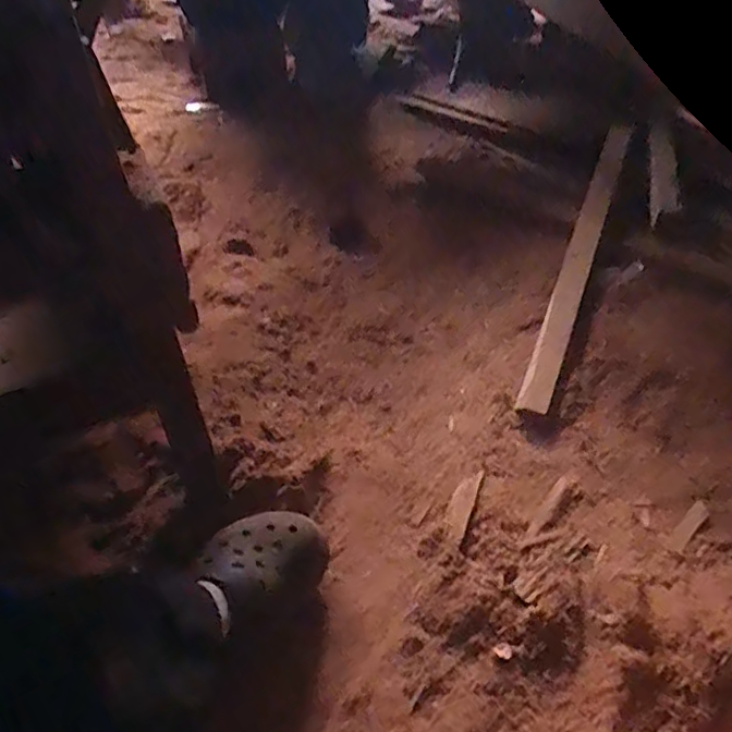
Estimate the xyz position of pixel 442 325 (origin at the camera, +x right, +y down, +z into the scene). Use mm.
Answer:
(109, -58, 945)

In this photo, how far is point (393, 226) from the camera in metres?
1.173

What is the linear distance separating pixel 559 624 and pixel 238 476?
0.339 metres

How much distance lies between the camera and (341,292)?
0.987 metres

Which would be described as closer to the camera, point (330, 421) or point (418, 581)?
point (418, 581)

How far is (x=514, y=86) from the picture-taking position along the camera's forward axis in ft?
4.757

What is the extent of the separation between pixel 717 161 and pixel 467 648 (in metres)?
0.954

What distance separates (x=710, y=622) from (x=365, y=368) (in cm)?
47.7

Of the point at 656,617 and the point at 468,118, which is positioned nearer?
the point at 656,617

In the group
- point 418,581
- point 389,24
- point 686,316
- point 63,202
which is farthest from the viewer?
point 389,24

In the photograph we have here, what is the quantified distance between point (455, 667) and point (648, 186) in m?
0.853

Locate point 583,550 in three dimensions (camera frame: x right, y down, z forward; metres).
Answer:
(0.217, 0.184, 0.664)

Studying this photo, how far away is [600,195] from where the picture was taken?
106.8 centimetres

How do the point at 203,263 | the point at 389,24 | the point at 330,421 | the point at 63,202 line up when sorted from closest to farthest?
the point at 63,202 → the point at 330,421 → the point at 203,263 → the point at 389,24

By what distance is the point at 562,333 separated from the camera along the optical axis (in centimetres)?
88.1

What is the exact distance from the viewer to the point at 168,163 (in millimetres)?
1283

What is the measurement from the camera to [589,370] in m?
0.842

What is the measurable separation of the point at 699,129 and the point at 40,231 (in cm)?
111.7

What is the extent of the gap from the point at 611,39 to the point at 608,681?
1301mm

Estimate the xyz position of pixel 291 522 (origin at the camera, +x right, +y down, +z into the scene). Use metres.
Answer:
(-0.070, 0.147, 0.627)

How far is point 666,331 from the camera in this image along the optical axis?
0.878m

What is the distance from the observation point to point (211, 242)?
3.523 ft

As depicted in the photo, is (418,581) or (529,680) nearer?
(529,680)
